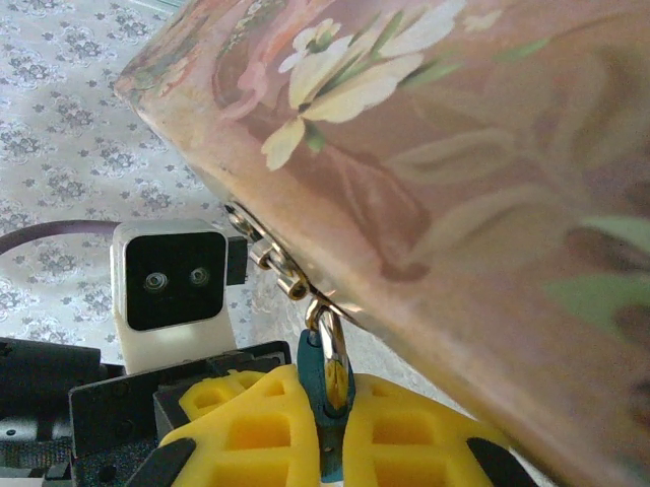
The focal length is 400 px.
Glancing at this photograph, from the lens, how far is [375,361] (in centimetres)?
33.3

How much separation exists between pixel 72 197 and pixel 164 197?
0.134 m

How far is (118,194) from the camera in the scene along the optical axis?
0.645m

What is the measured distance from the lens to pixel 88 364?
0.723ft

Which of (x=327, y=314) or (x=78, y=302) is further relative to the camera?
(x=78, y=302)

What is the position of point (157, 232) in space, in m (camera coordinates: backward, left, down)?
(-0.155, 0.066, -0.004)

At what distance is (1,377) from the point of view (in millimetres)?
193

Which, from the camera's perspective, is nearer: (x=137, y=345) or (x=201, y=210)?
(x=137, y=345)

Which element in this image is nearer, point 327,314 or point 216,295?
point 327,314

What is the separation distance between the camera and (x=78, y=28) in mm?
633

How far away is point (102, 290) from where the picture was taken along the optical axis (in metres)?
0.625

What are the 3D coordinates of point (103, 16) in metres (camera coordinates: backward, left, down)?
(-0.650, 0.370, -0.377)

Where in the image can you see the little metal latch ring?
(273, 260)

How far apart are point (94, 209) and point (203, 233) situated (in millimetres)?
564

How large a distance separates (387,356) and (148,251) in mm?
222

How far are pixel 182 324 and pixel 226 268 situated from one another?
30 mm

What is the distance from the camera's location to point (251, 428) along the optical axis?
0.070 m

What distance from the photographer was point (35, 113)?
60.0 centimetres
